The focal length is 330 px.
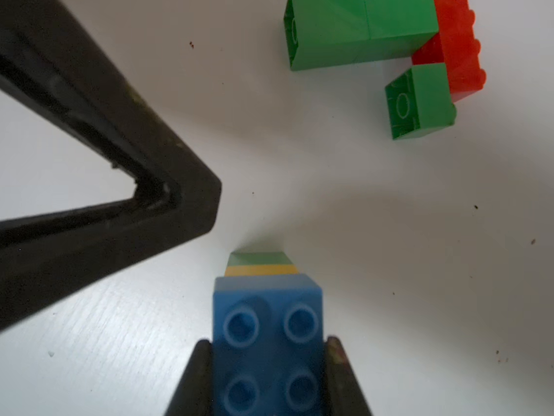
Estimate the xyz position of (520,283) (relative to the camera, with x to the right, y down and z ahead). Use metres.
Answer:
(0.150, 0.042, 0.217)

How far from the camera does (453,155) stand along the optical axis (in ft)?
0.69

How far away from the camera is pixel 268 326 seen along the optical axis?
0.294 ft

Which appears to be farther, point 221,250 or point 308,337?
point 221,250

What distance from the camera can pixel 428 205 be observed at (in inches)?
8.16

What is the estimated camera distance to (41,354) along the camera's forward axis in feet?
0.57

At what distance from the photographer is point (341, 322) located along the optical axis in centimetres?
19.9

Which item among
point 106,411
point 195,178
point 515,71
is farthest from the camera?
point 515,71

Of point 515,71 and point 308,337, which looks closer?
point 308,337

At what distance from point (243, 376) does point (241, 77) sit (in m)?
0.15

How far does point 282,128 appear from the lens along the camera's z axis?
0.633ft

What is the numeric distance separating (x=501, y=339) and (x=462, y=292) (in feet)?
0.12

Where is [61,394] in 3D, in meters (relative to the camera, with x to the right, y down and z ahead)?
(-0.113, 0.090, 0.176)

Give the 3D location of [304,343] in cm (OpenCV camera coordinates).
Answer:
(0.7, 3.2, 9.0)

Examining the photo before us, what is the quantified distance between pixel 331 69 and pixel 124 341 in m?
0.19

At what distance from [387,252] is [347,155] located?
59 millimetres

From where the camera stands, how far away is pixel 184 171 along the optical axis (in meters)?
0.07

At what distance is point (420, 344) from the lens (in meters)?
0.21

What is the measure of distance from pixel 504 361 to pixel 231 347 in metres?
0.20

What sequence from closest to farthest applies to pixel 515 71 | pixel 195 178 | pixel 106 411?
pixel 195 178, pixel 106 411, pixel 515 71

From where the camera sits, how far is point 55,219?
69 mm

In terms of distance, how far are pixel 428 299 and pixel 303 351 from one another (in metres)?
0.14

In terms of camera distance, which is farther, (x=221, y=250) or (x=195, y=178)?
(x=221, y=250)
